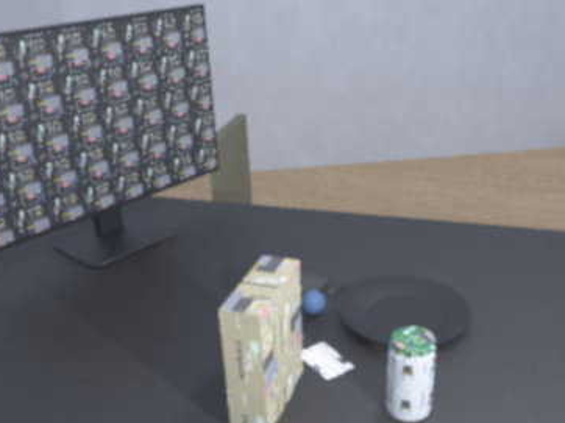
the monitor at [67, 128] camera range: 137.0 cm
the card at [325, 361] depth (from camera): 108.6 cm
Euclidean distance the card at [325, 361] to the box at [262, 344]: 24.6 cm
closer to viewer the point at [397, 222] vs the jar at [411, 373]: the jar at [411, 373]
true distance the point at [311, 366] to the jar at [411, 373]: 21.8 cm
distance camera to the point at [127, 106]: 145.4 cm
